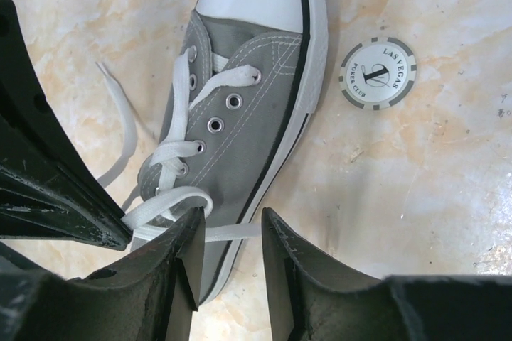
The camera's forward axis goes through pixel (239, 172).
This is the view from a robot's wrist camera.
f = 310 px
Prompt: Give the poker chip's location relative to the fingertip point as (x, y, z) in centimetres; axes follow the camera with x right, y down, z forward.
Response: (8.2, -7.6, 2.2)

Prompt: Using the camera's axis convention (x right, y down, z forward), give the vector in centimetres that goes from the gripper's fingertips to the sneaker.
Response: (1.0, -7.8, 1.4)

